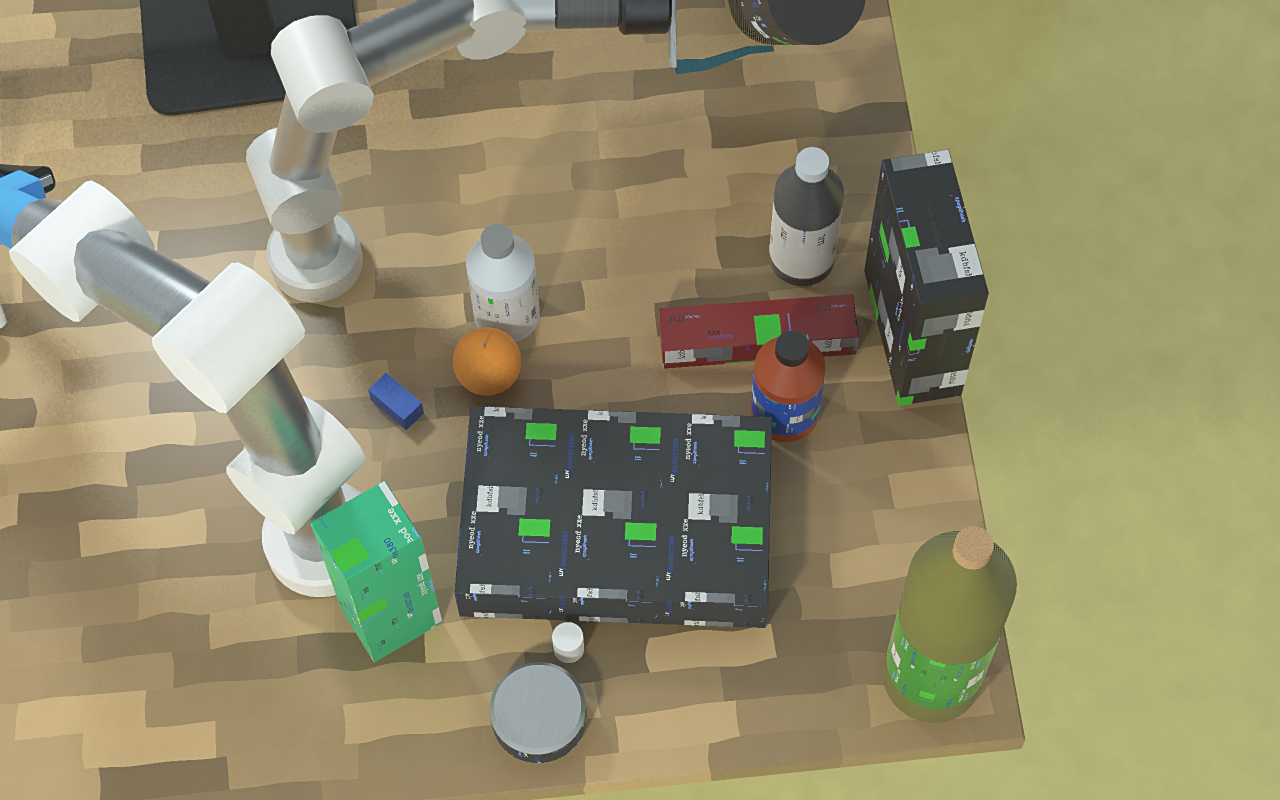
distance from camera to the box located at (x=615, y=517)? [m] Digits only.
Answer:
2.05
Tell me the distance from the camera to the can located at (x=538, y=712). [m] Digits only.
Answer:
2.00
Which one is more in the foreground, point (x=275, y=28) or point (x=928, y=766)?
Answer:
point (x=275, y=28)
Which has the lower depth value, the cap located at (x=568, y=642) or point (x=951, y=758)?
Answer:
cap located at (x=568, y=642)
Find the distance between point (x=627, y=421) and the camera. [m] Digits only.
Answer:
2.10
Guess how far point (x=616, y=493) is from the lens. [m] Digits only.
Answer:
2.06
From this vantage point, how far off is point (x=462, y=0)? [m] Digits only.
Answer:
2.07
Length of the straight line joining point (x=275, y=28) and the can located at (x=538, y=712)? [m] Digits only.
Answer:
0.80
